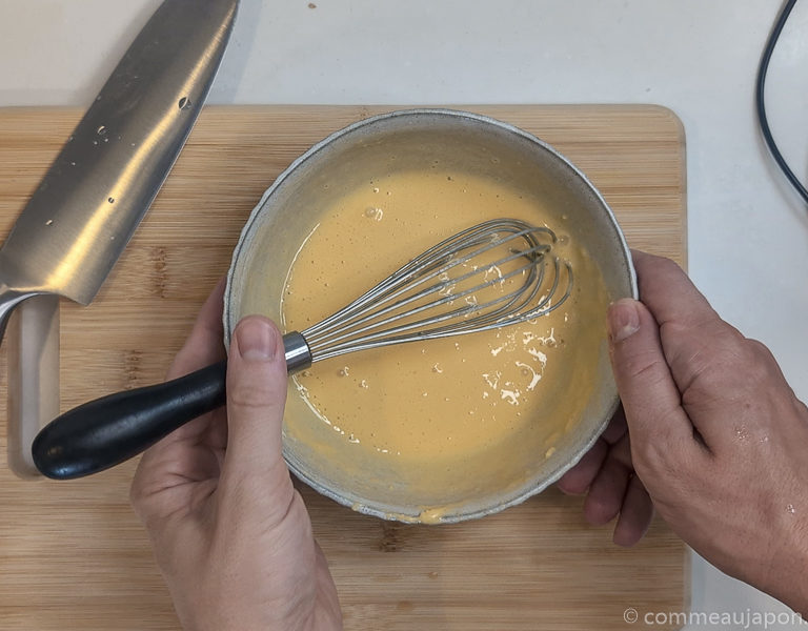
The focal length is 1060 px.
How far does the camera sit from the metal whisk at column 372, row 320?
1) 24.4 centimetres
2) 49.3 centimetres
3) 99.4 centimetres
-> 2
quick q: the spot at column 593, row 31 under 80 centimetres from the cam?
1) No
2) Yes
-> 2
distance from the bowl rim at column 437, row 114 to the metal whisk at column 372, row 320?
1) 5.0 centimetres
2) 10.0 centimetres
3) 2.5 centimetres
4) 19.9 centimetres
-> 2
